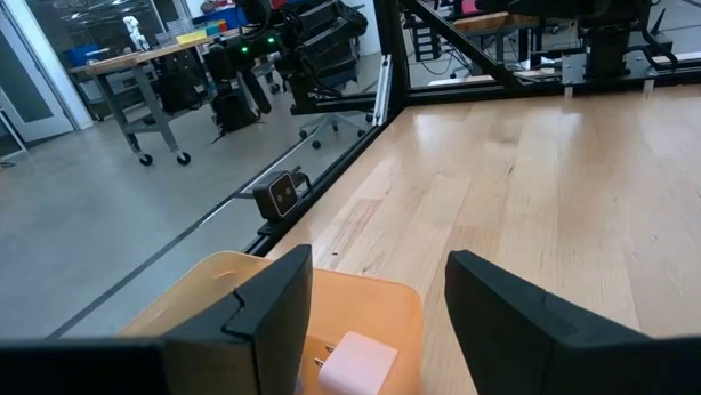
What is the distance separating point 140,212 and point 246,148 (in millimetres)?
1123

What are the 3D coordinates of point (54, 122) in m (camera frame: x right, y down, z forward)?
(-3.960, -0.998, 4.866)

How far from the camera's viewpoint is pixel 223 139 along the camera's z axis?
3.840 m

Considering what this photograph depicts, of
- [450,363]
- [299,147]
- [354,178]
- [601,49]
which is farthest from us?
[299,147]

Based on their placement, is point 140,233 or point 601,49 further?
point 140,233

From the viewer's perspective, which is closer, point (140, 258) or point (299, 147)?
point (140, 258)

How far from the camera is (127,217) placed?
2.582 m

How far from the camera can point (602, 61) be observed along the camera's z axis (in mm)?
601

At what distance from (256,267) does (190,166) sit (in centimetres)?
334.1

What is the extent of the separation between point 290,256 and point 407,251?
0.885 feet

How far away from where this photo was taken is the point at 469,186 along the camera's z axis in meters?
0.437

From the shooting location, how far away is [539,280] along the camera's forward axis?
0.946ft

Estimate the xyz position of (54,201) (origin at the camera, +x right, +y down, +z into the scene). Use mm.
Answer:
(-2580, 36, 3171)

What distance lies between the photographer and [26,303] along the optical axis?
1.862 m

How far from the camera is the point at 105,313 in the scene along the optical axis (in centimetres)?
169.6

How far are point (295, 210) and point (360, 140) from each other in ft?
0.763

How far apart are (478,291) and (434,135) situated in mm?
538

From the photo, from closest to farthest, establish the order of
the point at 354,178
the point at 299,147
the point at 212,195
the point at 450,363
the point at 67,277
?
1. the point at 450,363
2. the point at 354,178
3. the point at 67,277
4. the point at 212,195
5. the point at 299,147

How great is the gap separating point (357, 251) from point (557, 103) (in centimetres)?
45.5

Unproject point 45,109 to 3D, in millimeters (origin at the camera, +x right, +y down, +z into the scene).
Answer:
(-4011, -1160, 4779)

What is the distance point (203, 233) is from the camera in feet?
7.162

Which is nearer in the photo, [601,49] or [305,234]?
[305,234]

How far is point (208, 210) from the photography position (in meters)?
2.422
